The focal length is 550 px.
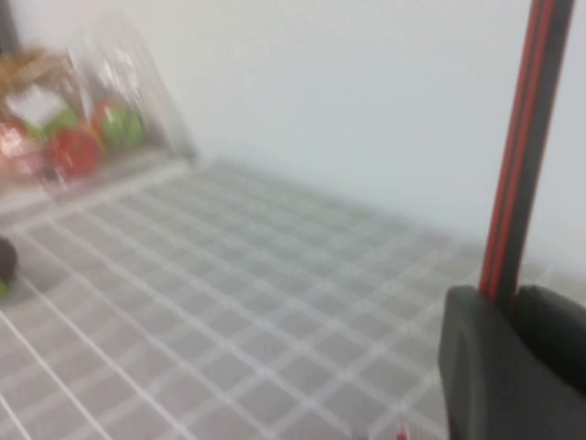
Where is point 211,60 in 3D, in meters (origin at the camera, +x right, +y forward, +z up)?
(-0.094, 0.700, 0.209)

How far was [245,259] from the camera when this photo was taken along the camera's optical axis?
1.822 feet

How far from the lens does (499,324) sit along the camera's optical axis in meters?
0.09

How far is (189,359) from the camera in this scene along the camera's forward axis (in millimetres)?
427

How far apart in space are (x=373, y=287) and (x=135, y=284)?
22.9 cm

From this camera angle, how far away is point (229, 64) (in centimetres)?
67.8

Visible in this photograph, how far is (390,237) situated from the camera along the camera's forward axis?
0.56 meters

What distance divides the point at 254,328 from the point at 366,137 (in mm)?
235

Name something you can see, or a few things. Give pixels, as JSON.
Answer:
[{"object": "pen", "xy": [523, 156]}]

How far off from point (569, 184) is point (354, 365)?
22.1 cm

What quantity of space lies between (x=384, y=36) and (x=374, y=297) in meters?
0.23

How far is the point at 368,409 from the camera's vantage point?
364 mm

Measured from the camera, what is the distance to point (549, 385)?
6.7 cm

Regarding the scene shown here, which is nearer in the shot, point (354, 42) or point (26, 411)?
point (26, 411)

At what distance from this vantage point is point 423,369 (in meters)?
0.39

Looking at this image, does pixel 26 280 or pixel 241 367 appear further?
pixel 26 280

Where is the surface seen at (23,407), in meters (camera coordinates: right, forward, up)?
(-0.188, 0.399, -0.130)

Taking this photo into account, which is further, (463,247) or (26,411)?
(463,247)
